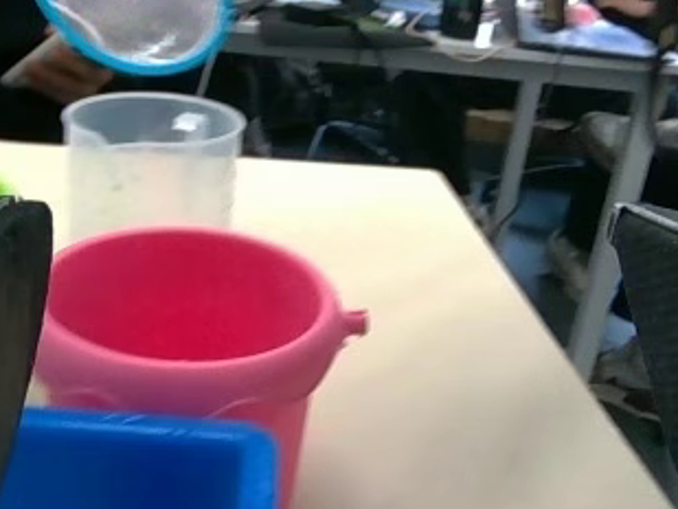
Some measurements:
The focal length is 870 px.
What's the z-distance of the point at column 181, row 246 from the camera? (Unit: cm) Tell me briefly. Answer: 38.0 centimetres or so.
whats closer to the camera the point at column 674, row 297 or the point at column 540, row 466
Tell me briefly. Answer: The point at column 674, row 297 sits closer.
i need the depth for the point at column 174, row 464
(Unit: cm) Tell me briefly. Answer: It's 26.2 centimetres away.
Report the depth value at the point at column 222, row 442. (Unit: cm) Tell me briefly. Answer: Its depth is about 25.8 centimetres.
